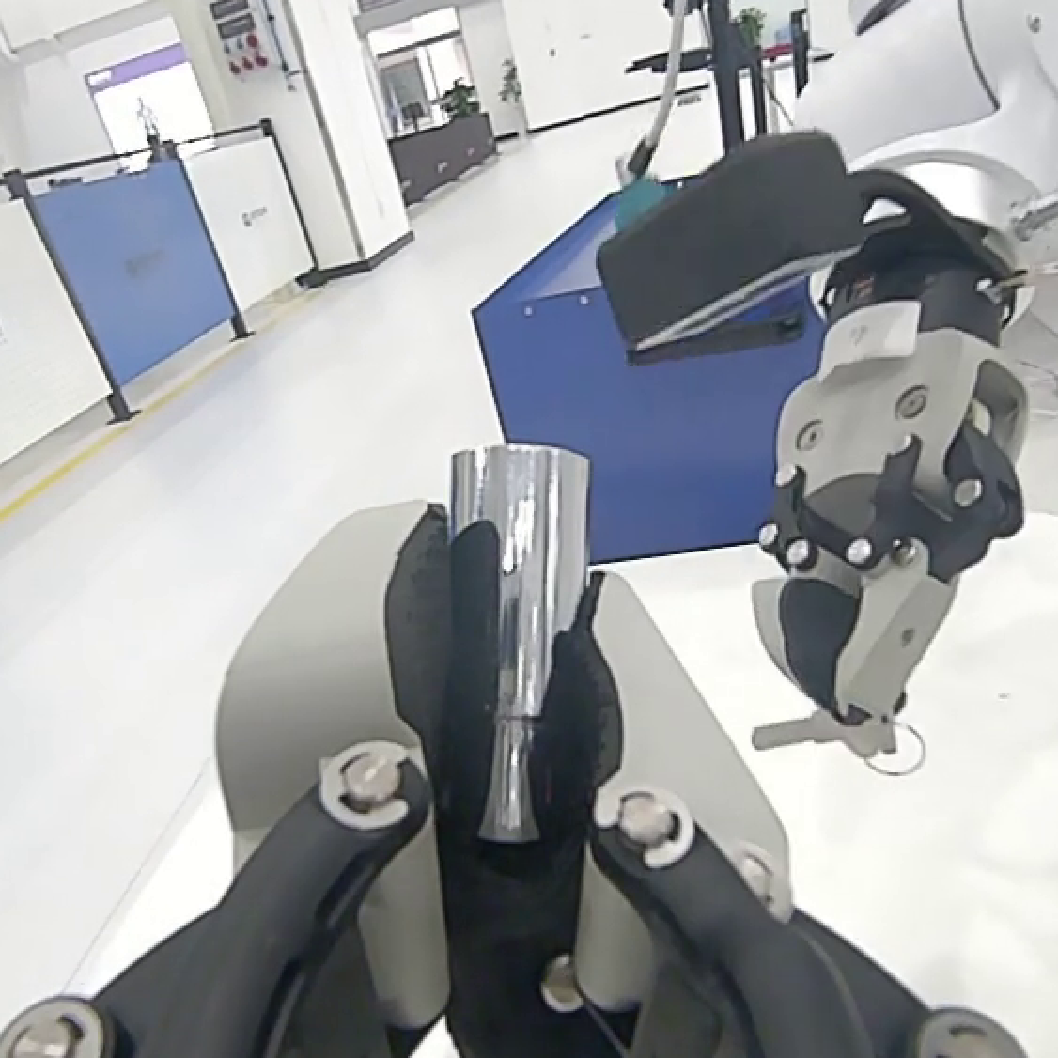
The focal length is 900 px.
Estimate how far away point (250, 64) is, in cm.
539.9
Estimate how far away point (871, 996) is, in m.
0.078
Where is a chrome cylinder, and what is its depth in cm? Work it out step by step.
Position in the image: (527, 491)
Endpoints: (519, 446), (519, 842)
Apparent span = 842 - 446 = 396 px
True span ≈ 4.9 cm
Distance = focal length · true span / apparent span = 900 · 4.9 / 396 = 11.1 cm
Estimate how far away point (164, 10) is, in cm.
581.6
